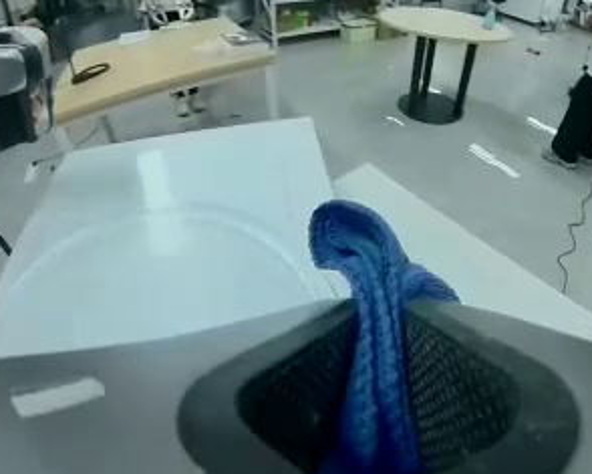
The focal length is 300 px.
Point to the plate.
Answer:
[152,249]

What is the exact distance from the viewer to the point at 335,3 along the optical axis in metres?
3.453

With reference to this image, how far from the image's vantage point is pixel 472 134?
73.49 inches

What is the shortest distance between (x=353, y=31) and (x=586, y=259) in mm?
3633

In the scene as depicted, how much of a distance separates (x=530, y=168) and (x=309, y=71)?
230.3 cm

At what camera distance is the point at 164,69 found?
118.8 centimetres

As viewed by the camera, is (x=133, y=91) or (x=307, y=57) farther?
(x=307, y=57)

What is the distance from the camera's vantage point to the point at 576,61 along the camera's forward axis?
256.2 cm

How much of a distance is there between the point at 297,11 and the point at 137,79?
3.035 m

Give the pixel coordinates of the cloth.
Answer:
(365,390)

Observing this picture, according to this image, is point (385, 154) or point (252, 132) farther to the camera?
point (385, 154)

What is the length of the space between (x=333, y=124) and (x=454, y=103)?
0.973m

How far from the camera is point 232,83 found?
8.855 ft

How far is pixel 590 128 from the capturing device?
124.9 centimetres

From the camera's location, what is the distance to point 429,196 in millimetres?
1597

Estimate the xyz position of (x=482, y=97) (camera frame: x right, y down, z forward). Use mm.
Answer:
(1639, -1201, 2158)

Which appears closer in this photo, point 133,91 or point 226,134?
point 226,134

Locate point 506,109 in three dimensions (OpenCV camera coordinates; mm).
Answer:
(1775, -1026, 2006)

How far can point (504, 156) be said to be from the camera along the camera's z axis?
5.527ft
